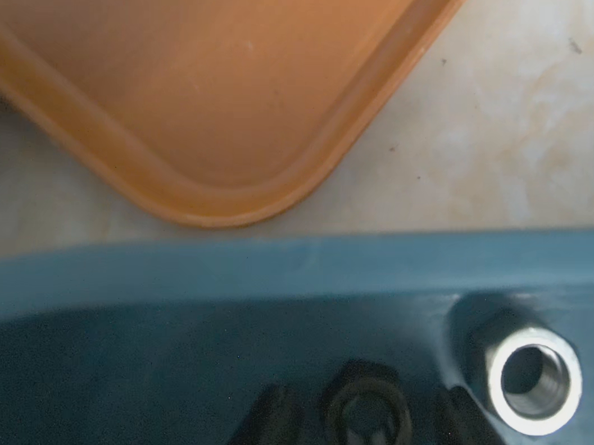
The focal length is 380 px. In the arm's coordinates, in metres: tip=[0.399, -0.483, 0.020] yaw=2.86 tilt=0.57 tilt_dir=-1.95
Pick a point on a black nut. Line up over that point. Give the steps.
Black nut: pixel (365, 413)
Going straight down, the gripper lands at: (354, 394)
Error right in the picture ≈ 0.002 m
Error up in the picture ≈ -0.005 m
Picture right, in the arm's axes = (cos(yaw), sin(yaw)) = (cos(2.86), sin(2.86)) = (-0.961, 0.278)
Picture up, in the arm's axes = (-sin(yaw), cos(yaw)) = (-0.278, -0.961)
Move = error right · picture right + error up · picture up = 0.002 · (-0.961, 0.278) + (-0.005) · (-0.278, -0.961) = (-0.001, 0.005) m
New position = tip + move = (0.399, -0.483) + (-0.001, 0.005) = (0.398, -0.478) m
Length of the move = √((-0.001)² + 0.005²) = 0.005 m
Lined up before the move (within 0.02 m)? 0.005 < 0.02, so yes
